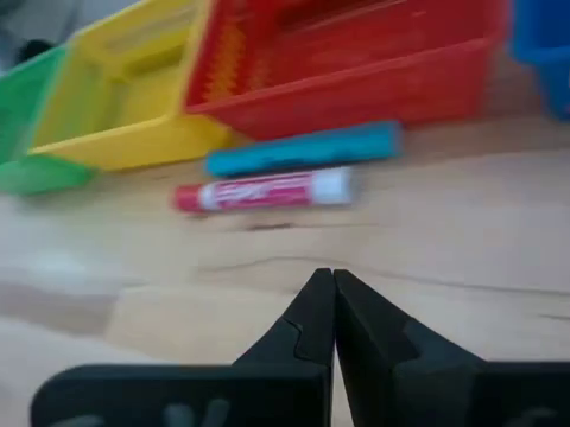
Prompt: please estimate depth for the pink marker
[cm]
Response: ~19 cm

